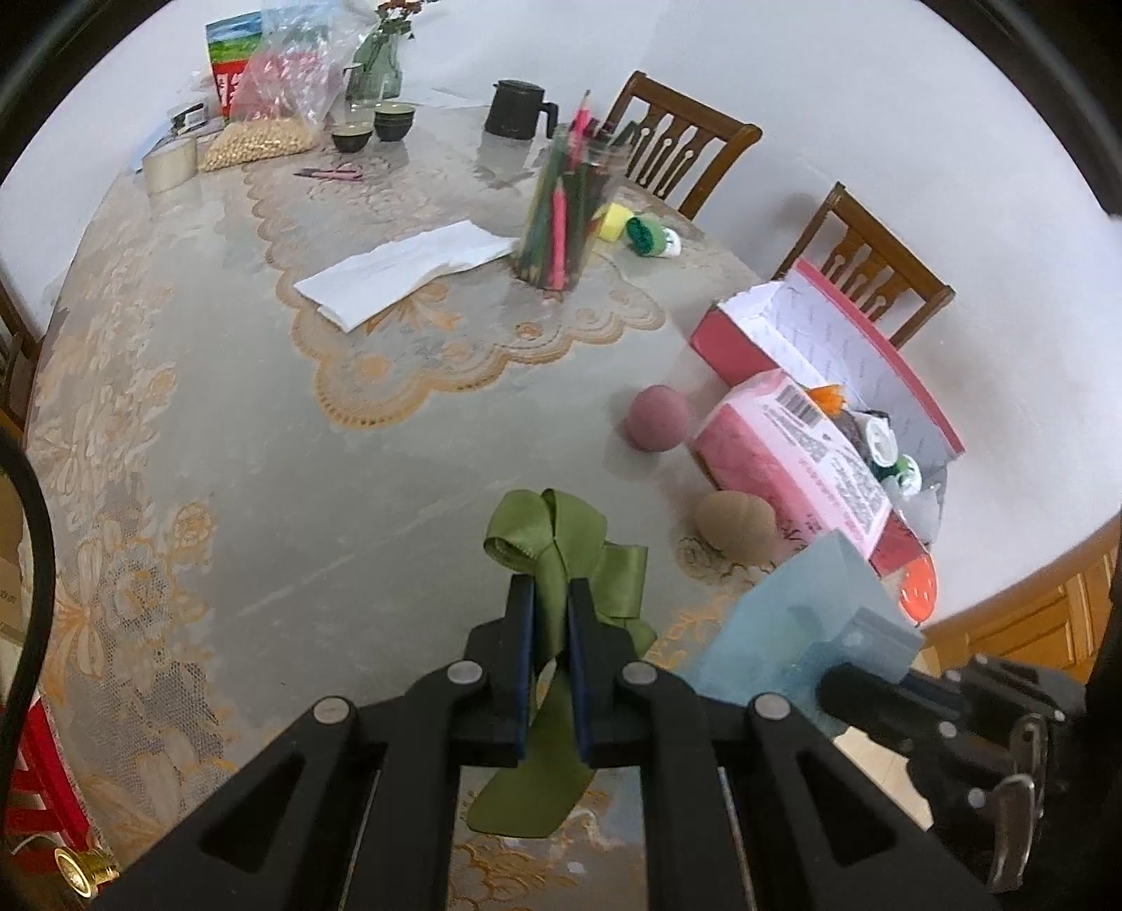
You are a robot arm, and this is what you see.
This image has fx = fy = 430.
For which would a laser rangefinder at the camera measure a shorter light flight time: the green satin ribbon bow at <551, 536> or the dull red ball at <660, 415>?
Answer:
the green satin ribbon bow
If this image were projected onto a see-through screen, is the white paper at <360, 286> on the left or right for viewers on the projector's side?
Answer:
left
